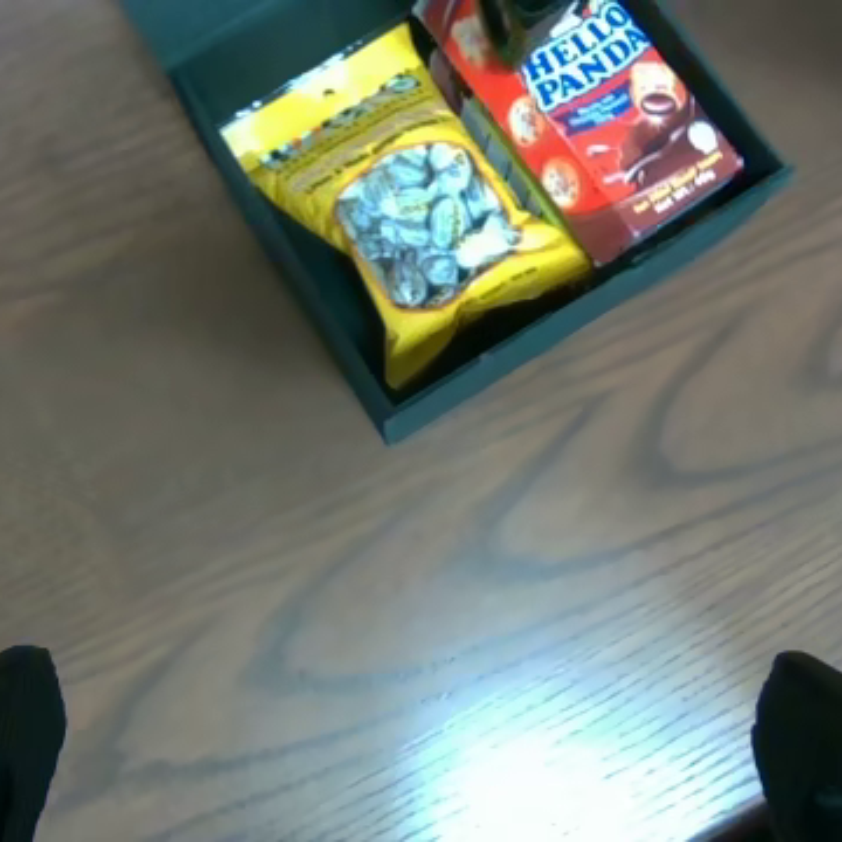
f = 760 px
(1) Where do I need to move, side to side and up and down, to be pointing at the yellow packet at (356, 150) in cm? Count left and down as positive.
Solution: [2.1, -3.0]
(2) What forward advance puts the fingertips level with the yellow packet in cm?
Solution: 30.6
